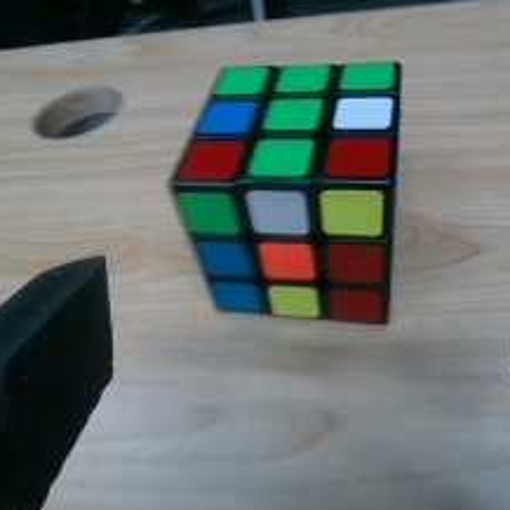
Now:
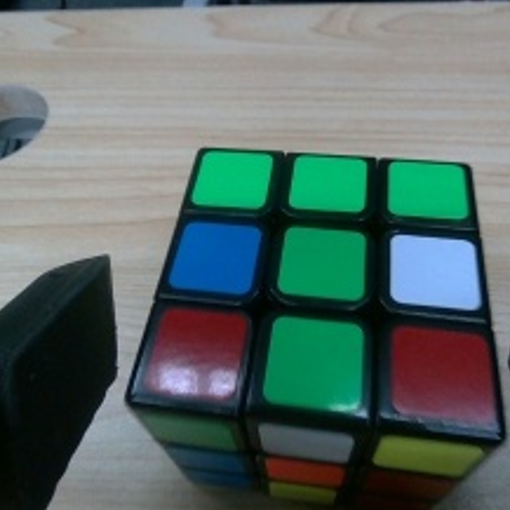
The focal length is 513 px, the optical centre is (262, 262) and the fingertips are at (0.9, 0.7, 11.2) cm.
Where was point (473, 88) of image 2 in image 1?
[454, 60]
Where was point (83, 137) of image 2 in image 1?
[148, 114]
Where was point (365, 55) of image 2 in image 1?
[367, 44]
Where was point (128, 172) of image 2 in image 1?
[181, 134]
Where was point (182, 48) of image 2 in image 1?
[225, 51]
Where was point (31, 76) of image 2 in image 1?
[111, 78]
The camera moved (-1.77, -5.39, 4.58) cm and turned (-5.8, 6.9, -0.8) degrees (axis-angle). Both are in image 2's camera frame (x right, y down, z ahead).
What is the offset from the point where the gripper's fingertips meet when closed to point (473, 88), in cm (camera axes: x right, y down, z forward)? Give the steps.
Same point in image 1: (454, 60)
Lens distortion: small
Corrected for the turn = (454, 60) rotated by (5.8, -6.9, 0.8) degrees = (396, 9)
Disparity in y = 9 − 88 = -79 px
Pixels from centre = 9 − 262 = -253 px
Depth = (focal length × move down − pixels from centre × move ahead) ÷ disparity = (513 × (-5.39) − (-253) × 4.58) ÷ (-79) = (-2765.07 − (-1158.74)) ÷ (-79) = -1606.33 ÷ (-79) = 20.3 cm
Right of the camera = (x − centre x) × depth ÷ focal length = (473 − 262) × 20.3 ÷ 513 = 8.3 cm
Down from the camera = (y − centre y) × depth ÷ focal length = (88 − 262) × 20.3 ÷ 513 = -6.9 cm
Offset = (right, down, depth) − fingertips = (8.3, -6.9, 20.3) − (0.9, 0.7, 11.2) = (7.4, -7.6, 9.1) cm
Between the fingers? no
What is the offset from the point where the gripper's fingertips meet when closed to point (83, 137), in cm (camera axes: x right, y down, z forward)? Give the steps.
Same point in image 1: (148, 114)
Lens distortion: small
Corrected for the turn = (148, 114) rotated by (5.8, -6.9, 0.8) degrees = (78, 47)
Disparity in y = 47 − 137 = -90 px
Pixels from centre = 47 − 262 = -215 px
Depth = (focal length × move down − pixels from centre × move ahead) ÷ disparity = (513 × (-5.39) − (-215) × 4.58) ÷ (-90) = (-2765.07 − (-984.7)) ÷ (-90) = -1780.37 ÷ (-90) = 19.8 cm
Right of the camera = (x − centre x) × depth ÷ focal length = (83 − 262) × 19.8 ÷ 513 = -6.9 cm
Down from the camera = (y − centre y) × depth ÷ focal length = (137 − 262) × 19.8 ÷ 513 = -4.8 cm
Offset = (right, down, depth) − fingertips = (-6.9, -4.8, 19.8) − (0.9, 0.7, 11.2) = (-7.8, -5.5, 8.6) cm
Between the fingers? no
